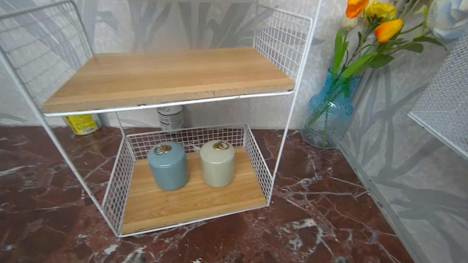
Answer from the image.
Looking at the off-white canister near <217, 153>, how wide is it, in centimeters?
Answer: My estimate is 6.8 centimeters.
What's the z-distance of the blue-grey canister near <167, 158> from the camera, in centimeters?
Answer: 37.2 centimeters from the camera.
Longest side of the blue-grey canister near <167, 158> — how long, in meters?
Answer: I'd put the blue-grey canister near <167, 158> at 0.098 meters.
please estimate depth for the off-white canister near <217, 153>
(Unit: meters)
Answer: Approximately 0.387 meters.
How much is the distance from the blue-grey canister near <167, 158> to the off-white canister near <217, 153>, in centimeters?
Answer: I'd say 9.9 centimeters.
